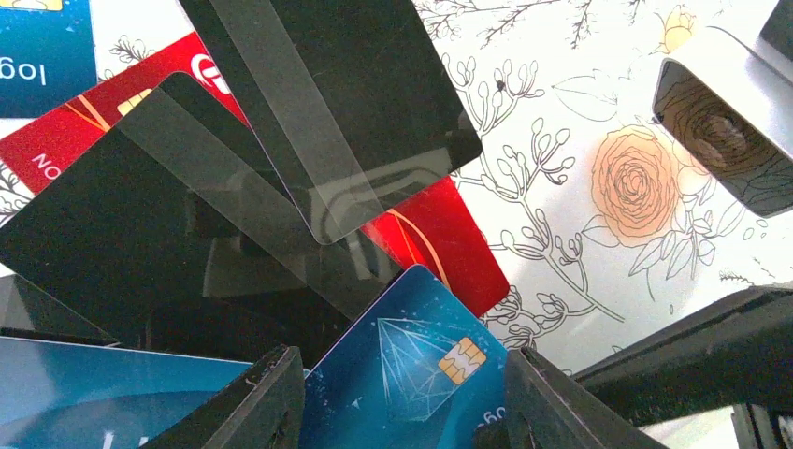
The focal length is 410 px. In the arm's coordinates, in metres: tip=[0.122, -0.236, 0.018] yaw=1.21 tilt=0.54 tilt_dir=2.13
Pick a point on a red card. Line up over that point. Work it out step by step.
Red card: pixel (427, 234)
Going straight down, the gripper lands at: (394, 358)
Offset right in the picture ~ 0.012 m
Offset up in the picture ~ 0.031 m
Picture right, in the arm's axes = (cos(yaw), sin(yaw)) = (cos(1.21), sin(1.21)) = (0.353, 0.936)
Picture up, in the arm's axes = (-sin(yaw), cos(yaw)) = (-0.936, 0.353)
Move = offset right * picture right + offset up * picture up = 0.012 * (0.353, 0.936) + 0.031 * (-0.936, 0.353) = (-0.025, 0.022) m
Goal = tip + move = (0.122, -0.236) + (-0.025, 0.022) = (0.097, -0.214) m
Length of the move = sqrt((-0.025)**2 + 0.022**2) = 0.033 m
Lined up already (within 0.02 m)? 0.033 >= 0.02, so no
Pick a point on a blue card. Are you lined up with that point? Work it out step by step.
Blue card: pixel (406, 383)
Going straight down, the gripper lands at: (394, 358)
Offset right in the picture ~ 0.003 m
Offset up in the picture ~ -0.007 m
Picture right, in the arm's axes = (cos(yaw), sin(yaw)) = (cos(1.21), sin(1.21)) = (0.353, 0.936)
Picture up, in the arm's axes = (-sin(yaw), cos(yaw)) = (-0.936, 0.353)
Move = offset right * picture right + offset up * picture up = 0.003 * (0.353, 0.936) + (-0.007) * (-0.936, 0.353) = (0.008, 0.000) m
Goal = tip + move = (0.122, -0.236) + (0.008, 0.000) = (0.130, -0.236) m
Length of the move = sqrt(0.008**2 + 0.000**2) = 0.008 m
Lined up (within 0.02 m)? 0.008 < 0.02, so yes
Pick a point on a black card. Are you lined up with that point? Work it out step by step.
Black card: pixel (331, 65)
Going straight down, the gripper lands at: (394, 358)
Offset right in the picture ~ -0.014 m
Offset up in the picture ~ 0.074 m
Picture right, in the arm's axes = (cos(yaw), sin(yaw)) = (cos(1.21), sin(1.21)) = (0.353, 0.936)
Picture up, in the arm's axes = (-sin(yaw), cos(yaw)) = (-0.936, 0.353)
Move = offset right * picture right + offset up * picture up = -0.014 * (0.353, 0.936) + 0.074 * (-0.936, 0.353) = (-0.074, 0.013) m
Goal = tip + move = (0.122, -0.236) + (-0.074, 0.013) = (0.048, -0.223) m
Length of the move = sqrt((-0.074)**2 + 0.013**2) = 0.075 m
Lined up (within 0.02 m)? 0.075 >= 0.02, so no
